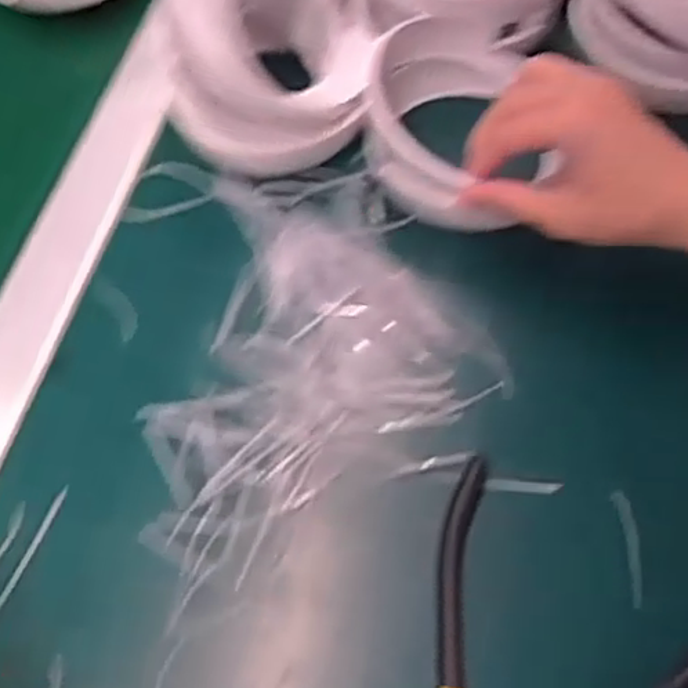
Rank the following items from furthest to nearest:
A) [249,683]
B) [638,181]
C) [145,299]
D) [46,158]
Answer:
1. [46,158]
2. [145,299]
3. [638,181]
4. [249,683]

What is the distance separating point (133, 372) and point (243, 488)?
8.3 centimetres

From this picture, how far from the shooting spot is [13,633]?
0.360 m

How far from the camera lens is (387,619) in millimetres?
370

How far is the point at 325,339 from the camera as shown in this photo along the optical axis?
1.439 feet

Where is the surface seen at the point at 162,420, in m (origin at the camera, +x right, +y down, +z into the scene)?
(-0.084, 0.035, 0.415)

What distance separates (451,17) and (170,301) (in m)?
0.219

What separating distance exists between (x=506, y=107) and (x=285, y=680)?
0.269 meters

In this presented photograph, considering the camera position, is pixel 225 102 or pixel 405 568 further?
pixel 225 102

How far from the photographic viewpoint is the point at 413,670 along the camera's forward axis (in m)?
0.359

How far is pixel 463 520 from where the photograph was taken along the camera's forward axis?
391 mm

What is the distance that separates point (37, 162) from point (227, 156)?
46.6 centimetres

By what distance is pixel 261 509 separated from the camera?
0.394 metres

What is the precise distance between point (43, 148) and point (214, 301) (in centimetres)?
50.5

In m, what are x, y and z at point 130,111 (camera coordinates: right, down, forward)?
(-0.120, -0.131, 0.495)

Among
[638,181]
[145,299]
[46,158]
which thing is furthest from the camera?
[46,158]

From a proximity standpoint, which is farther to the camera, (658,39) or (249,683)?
(658,39)

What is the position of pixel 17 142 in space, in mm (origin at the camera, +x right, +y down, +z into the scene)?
(-320, -197, 860)

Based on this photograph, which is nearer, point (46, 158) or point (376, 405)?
point (376, 405)

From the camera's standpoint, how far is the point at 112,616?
1.203ft

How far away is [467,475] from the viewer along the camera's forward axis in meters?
0.397

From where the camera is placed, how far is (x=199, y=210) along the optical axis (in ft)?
1.588

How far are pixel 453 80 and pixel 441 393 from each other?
20.3cm
